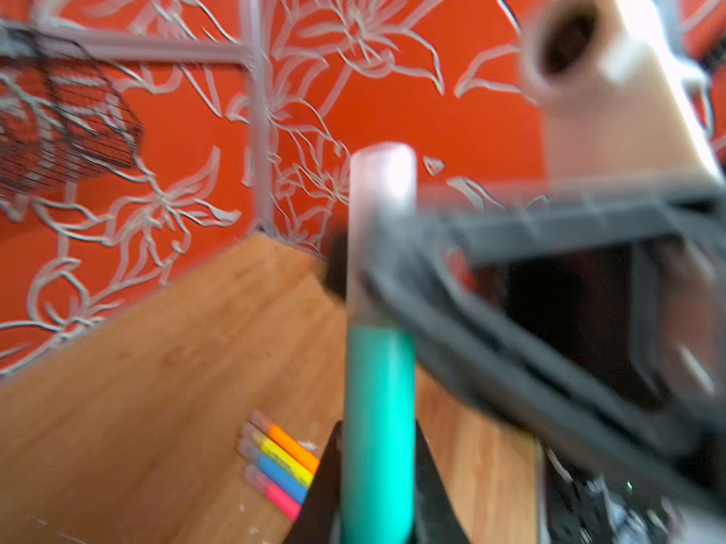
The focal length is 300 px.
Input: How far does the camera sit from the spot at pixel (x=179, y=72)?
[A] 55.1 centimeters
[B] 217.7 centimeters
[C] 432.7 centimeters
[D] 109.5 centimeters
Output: A
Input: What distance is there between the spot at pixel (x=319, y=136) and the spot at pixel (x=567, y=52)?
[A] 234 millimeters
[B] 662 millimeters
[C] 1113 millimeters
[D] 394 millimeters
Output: B
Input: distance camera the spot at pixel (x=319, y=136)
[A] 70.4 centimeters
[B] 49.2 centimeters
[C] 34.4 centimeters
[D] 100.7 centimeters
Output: A
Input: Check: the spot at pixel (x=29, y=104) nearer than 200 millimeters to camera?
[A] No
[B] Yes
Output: A
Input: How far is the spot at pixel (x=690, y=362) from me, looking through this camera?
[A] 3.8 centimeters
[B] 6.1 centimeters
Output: B
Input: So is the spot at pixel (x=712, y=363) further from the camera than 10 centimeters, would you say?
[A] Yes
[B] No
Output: B
